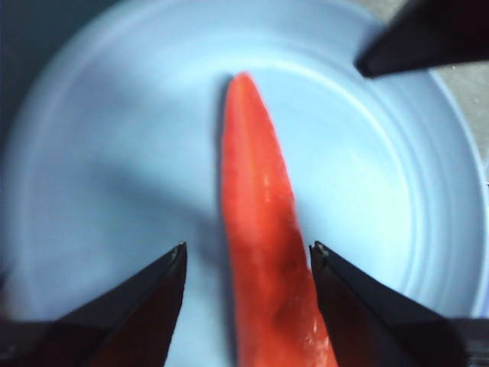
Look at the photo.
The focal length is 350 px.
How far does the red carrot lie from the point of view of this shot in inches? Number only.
6.5
